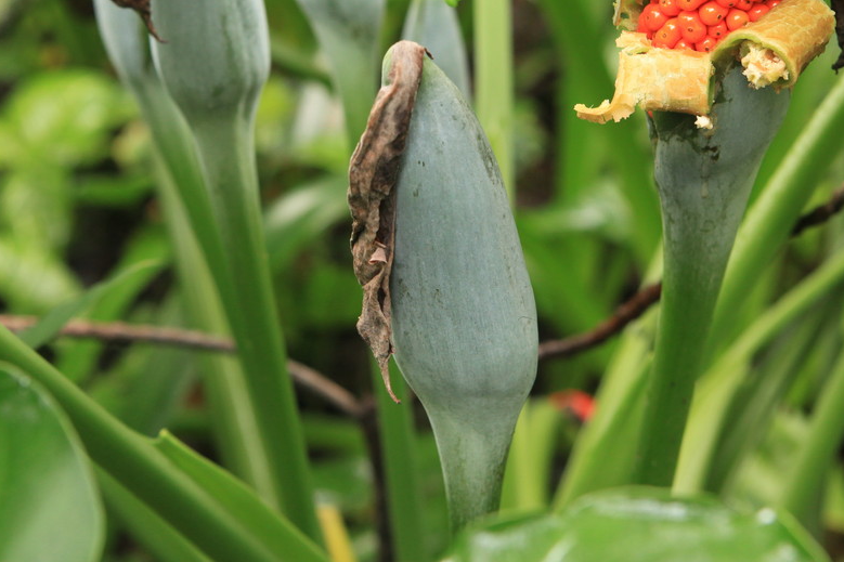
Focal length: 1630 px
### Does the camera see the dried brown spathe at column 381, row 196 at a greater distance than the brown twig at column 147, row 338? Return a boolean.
false

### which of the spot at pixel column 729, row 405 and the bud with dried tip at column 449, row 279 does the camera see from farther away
the spot at pixel column 729, row 405

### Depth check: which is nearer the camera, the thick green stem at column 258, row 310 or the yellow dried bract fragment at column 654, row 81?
the yellow dried bract fragment

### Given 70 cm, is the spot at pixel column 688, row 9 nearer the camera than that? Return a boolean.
true

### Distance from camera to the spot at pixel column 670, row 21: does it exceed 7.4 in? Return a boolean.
true

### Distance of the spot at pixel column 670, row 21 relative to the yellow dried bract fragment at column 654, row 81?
0.6 in

